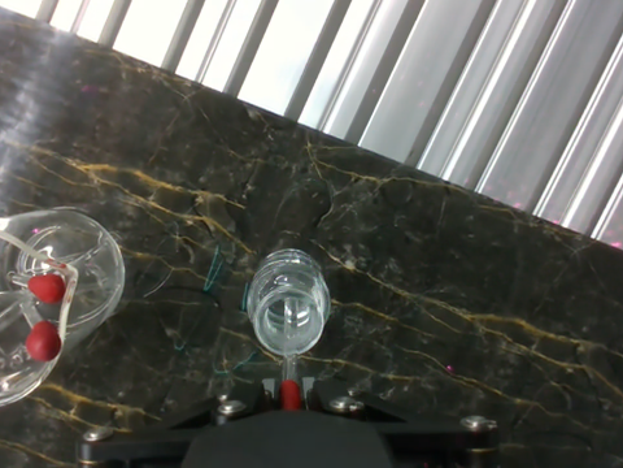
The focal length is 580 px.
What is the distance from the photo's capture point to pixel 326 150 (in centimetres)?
36.1

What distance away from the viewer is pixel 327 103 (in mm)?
360

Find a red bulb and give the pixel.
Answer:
(290, 391)

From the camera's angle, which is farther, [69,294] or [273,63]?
[273,63]

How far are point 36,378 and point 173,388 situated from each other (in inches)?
4.66

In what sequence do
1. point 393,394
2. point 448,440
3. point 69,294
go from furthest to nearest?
point 393,394
point 69,294
point 448,440

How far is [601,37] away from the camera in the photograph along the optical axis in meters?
0.358

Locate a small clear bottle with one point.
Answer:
(288,304)

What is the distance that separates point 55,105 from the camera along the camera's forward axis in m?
0.354

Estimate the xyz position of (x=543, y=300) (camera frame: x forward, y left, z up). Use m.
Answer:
(0.374, -0.146, -0.042)

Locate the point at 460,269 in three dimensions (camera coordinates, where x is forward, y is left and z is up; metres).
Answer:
(0.371, -0.093, -0.022)

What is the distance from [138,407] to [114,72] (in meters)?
0.211

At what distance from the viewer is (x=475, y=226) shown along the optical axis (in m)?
0.368

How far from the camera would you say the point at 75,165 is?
35.9cm

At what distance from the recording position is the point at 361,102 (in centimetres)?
36.0

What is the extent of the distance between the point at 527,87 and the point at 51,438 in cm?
37.4

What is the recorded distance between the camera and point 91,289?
363 millimetres

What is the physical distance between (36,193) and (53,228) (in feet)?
0.083

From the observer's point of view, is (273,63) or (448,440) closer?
(448,440)
